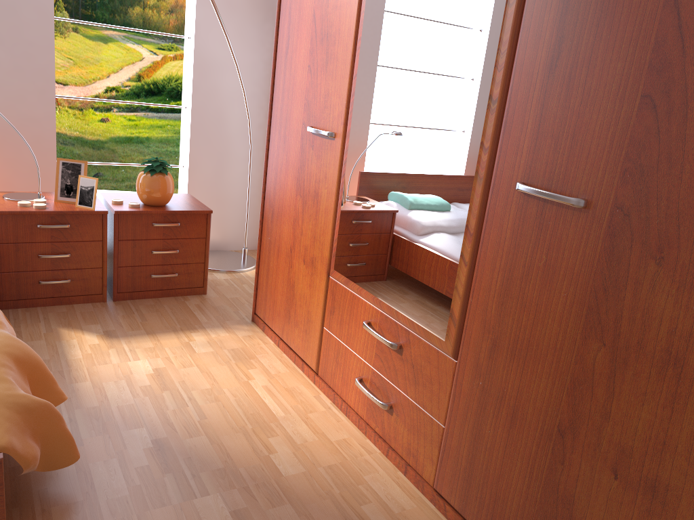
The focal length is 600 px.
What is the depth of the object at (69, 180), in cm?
262.7
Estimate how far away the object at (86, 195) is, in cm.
257.4
